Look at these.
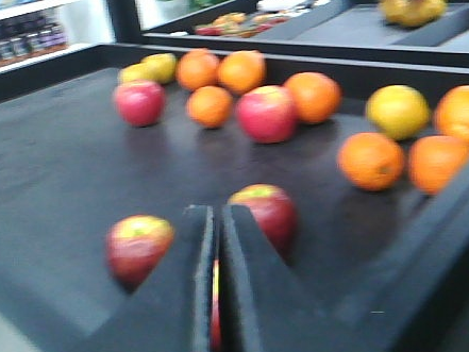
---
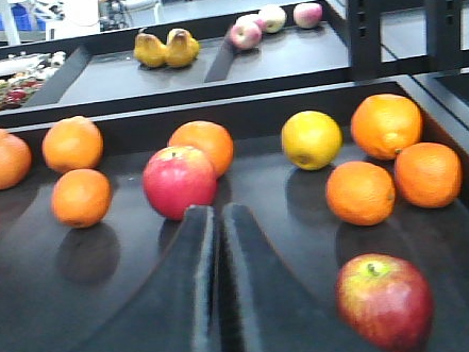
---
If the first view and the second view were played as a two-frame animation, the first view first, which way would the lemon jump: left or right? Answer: Left.
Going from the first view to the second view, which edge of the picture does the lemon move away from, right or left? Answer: Right.
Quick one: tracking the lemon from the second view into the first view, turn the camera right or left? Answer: Right.
